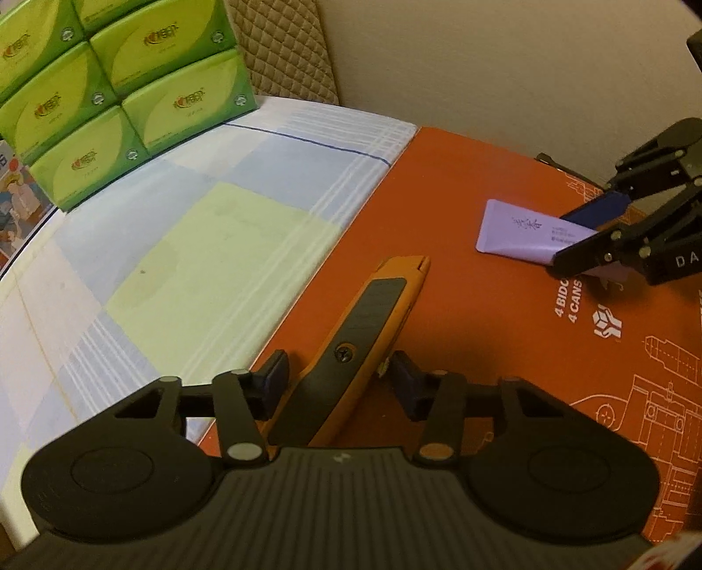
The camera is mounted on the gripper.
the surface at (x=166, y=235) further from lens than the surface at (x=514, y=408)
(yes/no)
Yes.

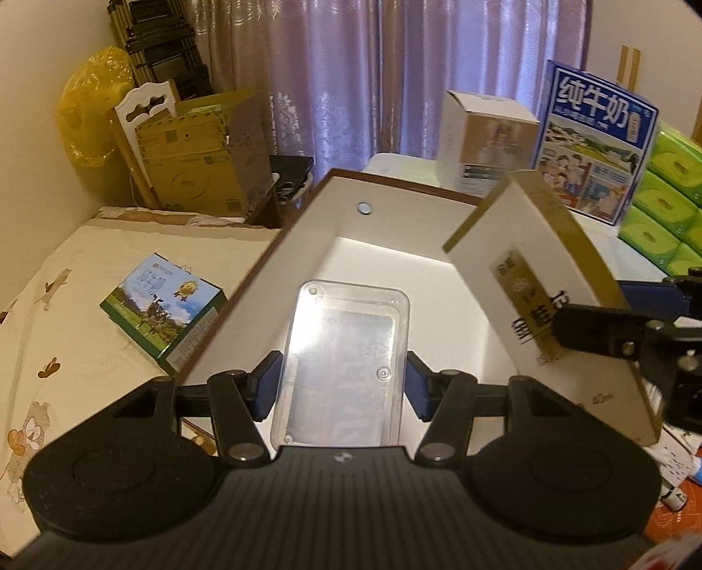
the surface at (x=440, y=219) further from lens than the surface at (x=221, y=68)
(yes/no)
No.

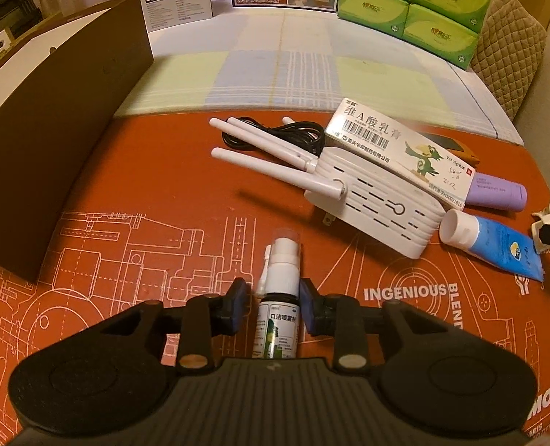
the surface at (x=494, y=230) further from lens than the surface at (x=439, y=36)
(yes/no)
No.

